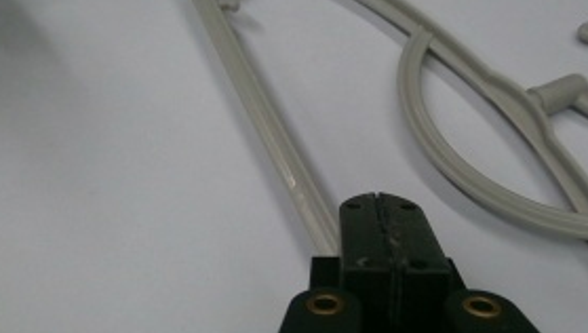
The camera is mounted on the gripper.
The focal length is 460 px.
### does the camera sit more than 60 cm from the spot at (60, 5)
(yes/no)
No

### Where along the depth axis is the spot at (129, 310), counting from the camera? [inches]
Approximately 6.4 in.

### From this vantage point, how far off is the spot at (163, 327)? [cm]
About 15.7 cm from the camera.

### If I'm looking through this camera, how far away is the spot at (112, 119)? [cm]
21.4 cm or so.

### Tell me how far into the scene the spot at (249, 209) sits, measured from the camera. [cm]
18.0 cm or so.

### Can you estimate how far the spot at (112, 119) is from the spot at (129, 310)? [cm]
~9.2 cm

